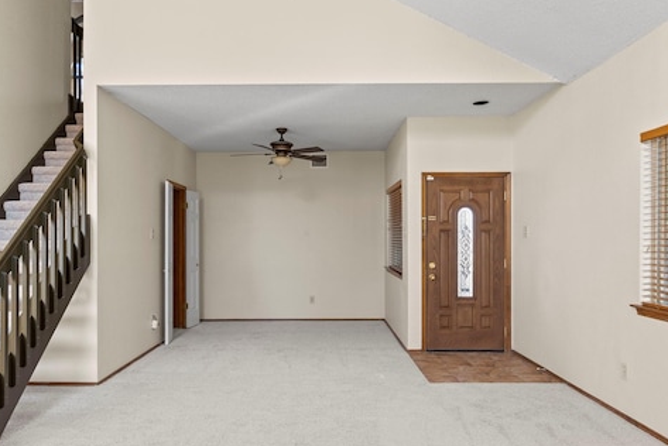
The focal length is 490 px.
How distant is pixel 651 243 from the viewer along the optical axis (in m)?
3.31

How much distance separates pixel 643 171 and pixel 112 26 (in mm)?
4283

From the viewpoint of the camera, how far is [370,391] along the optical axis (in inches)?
157

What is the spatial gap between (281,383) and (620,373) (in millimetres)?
2615

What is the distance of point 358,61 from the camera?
4.30m

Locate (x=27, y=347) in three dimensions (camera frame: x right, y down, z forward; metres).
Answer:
(-2.09, 0.85, 3.27)

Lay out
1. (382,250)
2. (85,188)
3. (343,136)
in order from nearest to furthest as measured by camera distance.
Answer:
1. (85,188)
2. (343,136)
3. (382,250)

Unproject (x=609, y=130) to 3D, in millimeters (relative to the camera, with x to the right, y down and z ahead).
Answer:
(2038, -680, 3742)

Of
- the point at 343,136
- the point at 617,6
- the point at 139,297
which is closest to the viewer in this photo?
the point at 617,6

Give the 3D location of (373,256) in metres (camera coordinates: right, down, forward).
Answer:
(0.62, 0.53, 7.73)

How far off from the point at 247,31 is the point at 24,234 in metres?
2.40

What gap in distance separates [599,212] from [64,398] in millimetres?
4410

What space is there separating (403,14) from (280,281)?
4.56 meters

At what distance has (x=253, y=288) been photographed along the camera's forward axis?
7676mm

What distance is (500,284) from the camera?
5.60 meters

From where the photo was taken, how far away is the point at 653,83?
3.29m

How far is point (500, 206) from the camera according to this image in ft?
18.5

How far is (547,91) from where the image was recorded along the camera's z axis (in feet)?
15.3

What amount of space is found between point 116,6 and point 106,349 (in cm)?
300

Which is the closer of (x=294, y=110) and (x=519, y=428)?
(x=519, y=428)

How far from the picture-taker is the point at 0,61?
4579mm

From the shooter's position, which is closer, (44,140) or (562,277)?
(562,277)

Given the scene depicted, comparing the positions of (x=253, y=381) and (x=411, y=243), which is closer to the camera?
(x=253, y=381)
